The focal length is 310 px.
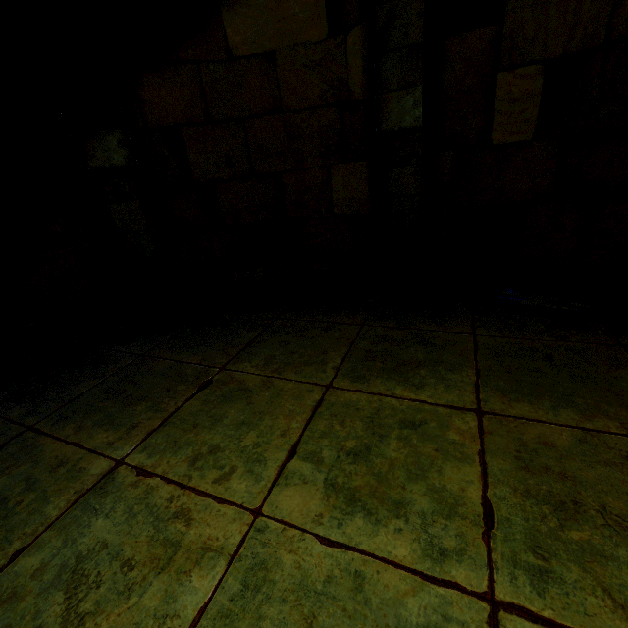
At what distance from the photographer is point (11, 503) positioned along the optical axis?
6.42 ft

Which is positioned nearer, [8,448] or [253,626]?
[253,626]

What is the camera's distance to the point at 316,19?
3398mm

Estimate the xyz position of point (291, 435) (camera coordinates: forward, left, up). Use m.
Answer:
(2.20, 0.15, -0.85)

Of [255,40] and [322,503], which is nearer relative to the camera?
[322,503]

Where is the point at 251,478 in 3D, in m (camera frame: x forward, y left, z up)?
(1.92, 0.38, -1.00)

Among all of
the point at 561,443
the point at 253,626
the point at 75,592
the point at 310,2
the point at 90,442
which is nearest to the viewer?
the point at 253,626

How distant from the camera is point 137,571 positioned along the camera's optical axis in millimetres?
1524

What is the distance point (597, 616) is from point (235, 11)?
5339 mm

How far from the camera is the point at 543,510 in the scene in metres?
1.56

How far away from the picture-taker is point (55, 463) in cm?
221

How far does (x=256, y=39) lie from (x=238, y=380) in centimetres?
375

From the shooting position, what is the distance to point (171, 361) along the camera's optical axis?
10.9ft

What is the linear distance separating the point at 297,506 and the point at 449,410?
1.23m

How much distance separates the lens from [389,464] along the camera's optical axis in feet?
6.21

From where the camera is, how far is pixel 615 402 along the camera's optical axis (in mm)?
2115

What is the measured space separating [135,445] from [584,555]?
2.63 meters

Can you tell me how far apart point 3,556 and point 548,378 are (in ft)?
11.8

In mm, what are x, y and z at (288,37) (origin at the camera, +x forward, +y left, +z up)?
(3508, 280, 3086)

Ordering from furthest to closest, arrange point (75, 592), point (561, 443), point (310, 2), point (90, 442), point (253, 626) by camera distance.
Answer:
point (310, 2) > point (90, 442) > point (561, 443) > point (75, 592) > point (253, 626)

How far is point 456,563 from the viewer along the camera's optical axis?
1.40m

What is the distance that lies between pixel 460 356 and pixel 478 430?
0.87m

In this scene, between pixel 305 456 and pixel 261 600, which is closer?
pixel 261 600
